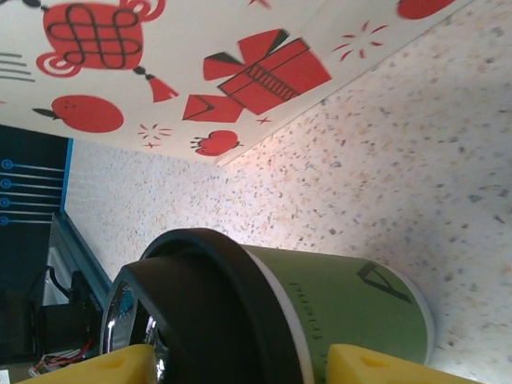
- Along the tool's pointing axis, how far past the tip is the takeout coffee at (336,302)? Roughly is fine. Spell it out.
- two centimetres
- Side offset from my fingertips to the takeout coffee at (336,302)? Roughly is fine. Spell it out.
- right three centimetres
